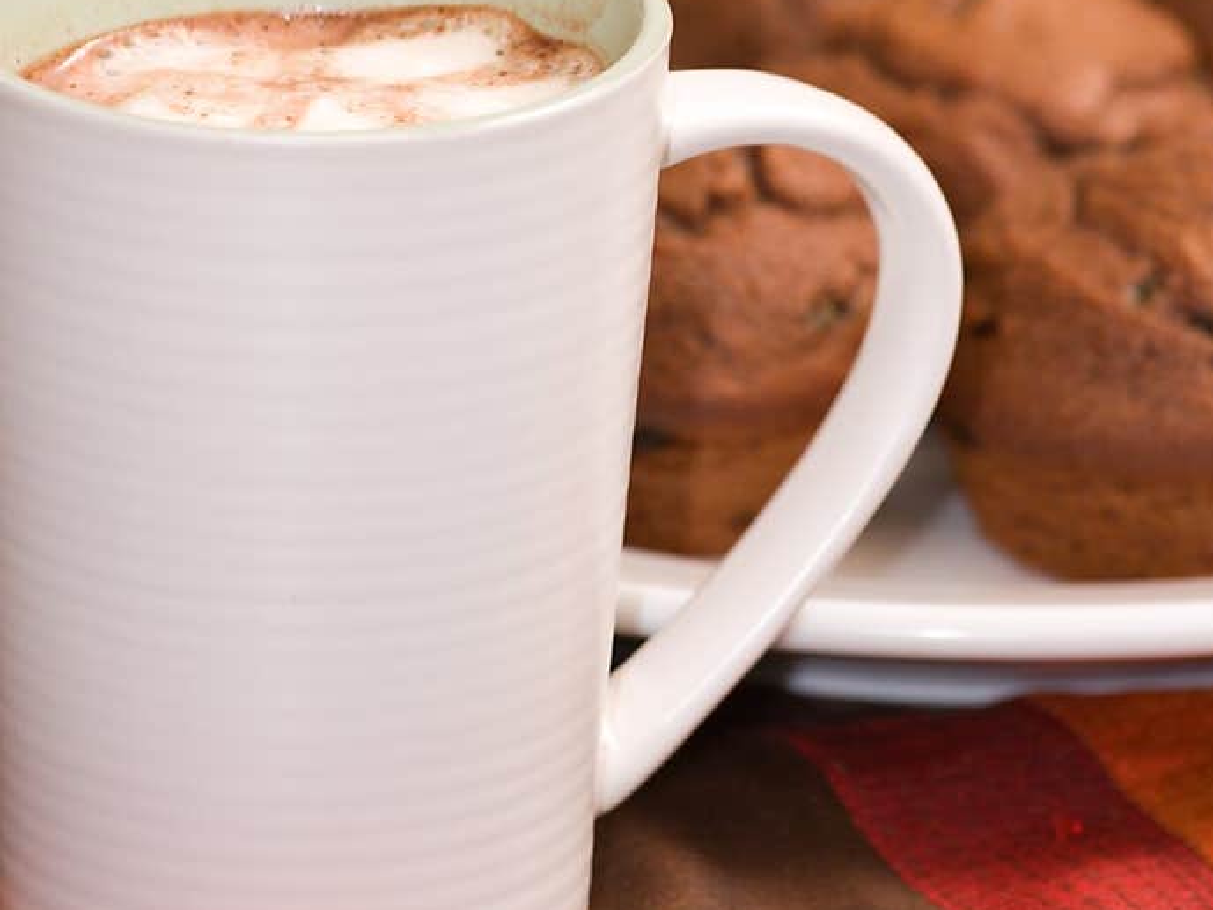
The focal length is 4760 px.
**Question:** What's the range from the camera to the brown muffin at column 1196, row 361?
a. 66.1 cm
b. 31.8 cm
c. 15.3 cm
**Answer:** a. 66.1 cm

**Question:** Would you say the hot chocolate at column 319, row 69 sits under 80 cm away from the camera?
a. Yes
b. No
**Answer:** a. Yes

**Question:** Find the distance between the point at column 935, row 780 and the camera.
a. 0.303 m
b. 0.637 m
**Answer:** b. 0.637 m

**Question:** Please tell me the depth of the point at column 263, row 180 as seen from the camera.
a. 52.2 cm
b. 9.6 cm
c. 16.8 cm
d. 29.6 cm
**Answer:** a. 52.2 cm

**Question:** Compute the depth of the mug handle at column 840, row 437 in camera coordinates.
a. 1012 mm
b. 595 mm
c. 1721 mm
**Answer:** b. 595 mm

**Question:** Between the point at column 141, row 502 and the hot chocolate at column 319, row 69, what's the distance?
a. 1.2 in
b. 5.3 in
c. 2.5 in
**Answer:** c. 2.5 in

